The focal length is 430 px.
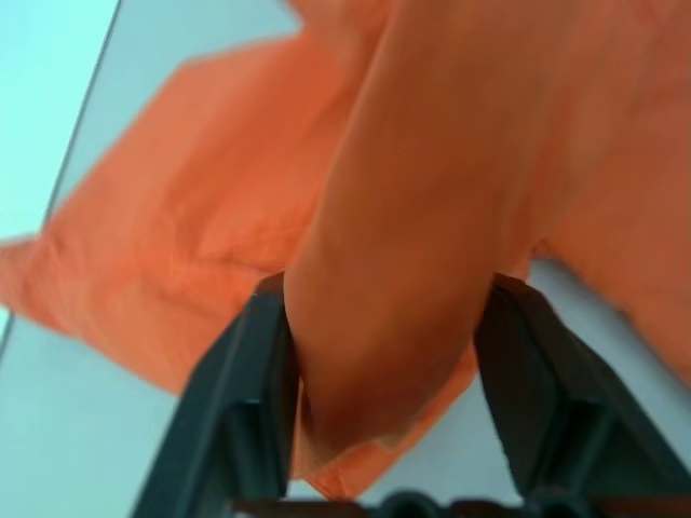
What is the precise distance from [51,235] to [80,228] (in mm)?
21

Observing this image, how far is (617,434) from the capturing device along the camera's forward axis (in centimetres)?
6.1

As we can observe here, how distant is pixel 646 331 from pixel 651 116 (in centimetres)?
8.6

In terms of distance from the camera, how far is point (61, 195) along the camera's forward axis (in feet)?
0.813

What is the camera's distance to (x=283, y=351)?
0.067m

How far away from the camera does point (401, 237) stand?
0.064 m

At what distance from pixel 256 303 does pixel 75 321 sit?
7.01 inches

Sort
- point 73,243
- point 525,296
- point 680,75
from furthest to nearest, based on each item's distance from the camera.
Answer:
point 73,243 > point 680,75 > point 525,296

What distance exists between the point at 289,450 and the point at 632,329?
16.4 cm

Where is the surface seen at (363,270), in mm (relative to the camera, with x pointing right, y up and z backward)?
(3, -2, -65)

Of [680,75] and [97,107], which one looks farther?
[97,107]

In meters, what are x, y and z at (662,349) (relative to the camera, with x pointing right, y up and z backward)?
(0.122, -0.034, -0.160)

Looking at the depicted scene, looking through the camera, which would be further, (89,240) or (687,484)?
(89,240)

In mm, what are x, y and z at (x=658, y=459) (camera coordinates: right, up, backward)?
(43, -27, -57)

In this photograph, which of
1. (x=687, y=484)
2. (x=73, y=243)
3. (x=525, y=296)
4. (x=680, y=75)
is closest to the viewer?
(x=687, y=484)

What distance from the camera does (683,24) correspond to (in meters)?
0.170

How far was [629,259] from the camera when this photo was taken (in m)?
0.165

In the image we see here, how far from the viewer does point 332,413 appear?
2.92 inches

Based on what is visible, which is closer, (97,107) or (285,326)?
(285,326)

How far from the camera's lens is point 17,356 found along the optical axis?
0.237 metres

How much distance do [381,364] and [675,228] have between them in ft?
0.503

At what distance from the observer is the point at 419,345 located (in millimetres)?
69
